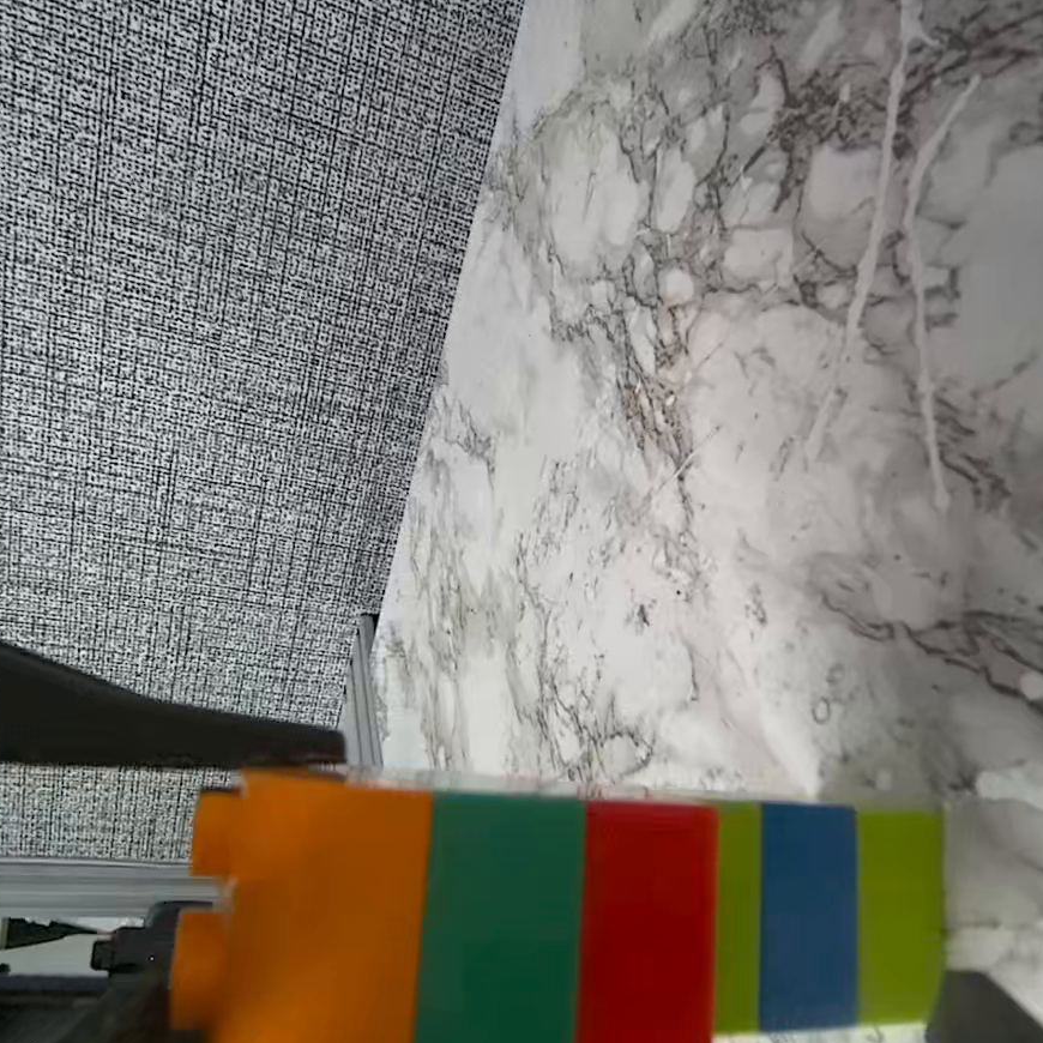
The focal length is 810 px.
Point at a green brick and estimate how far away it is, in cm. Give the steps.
Location: (508, 845)
Edges: (421, 952), (579, 962)
Apparent span = sqrt((579 - 421)^2 + (962 - 952)^2) = 158 px
Actual span: about 2.0 cm
Depth = focal length * actual span / apparent span = 810 * 2.0 / 158 = 10.3 cm
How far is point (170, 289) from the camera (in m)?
0.574
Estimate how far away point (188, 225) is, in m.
0.558
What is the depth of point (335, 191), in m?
0.568
